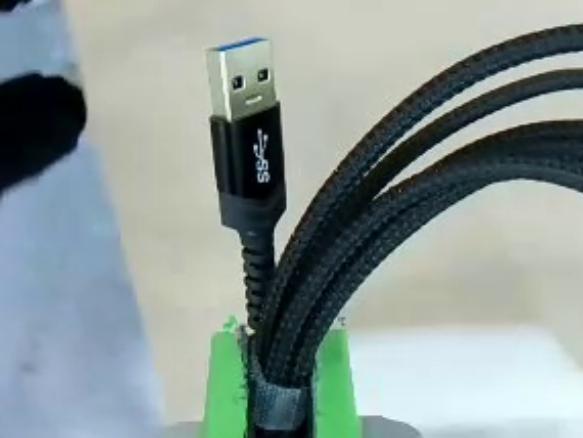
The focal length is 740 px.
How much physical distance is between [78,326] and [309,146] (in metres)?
1.19

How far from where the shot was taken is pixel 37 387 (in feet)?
5.00

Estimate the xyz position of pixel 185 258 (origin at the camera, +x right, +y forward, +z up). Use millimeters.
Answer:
(-60, 413, -23)

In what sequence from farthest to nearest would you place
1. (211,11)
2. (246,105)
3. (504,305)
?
(504,305) > (211,11) > (246,105)

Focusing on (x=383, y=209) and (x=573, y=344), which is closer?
(x=383, y=209)

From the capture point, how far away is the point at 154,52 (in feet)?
1.23

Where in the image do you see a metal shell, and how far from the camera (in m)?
(246, 105), 0.124 m

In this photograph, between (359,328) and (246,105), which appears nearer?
(246,105)

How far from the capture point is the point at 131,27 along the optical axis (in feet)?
1.22

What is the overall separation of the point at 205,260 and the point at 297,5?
0.488ft

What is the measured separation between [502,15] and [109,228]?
3.694 ft

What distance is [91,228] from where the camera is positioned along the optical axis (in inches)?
54.43

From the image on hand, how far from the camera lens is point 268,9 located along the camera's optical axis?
0.36 m

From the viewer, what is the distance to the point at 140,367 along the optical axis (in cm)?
147.0

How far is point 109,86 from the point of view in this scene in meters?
0.38

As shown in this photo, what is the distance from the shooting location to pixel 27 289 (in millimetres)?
1448

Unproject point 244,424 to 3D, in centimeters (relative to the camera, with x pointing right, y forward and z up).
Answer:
(-0.8, 12.5, -3.6)

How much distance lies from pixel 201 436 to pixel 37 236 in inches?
53.96
